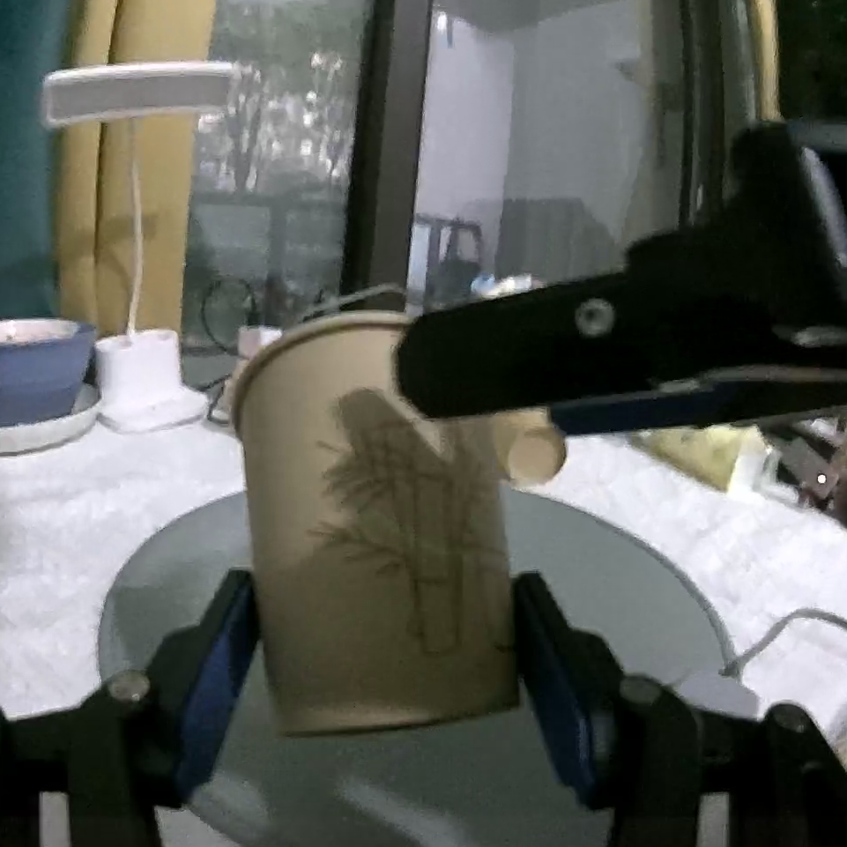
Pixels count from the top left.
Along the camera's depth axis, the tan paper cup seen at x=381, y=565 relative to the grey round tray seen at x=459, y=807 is closer.
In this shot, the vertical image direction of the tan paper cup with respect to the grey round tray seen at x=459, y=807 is up.
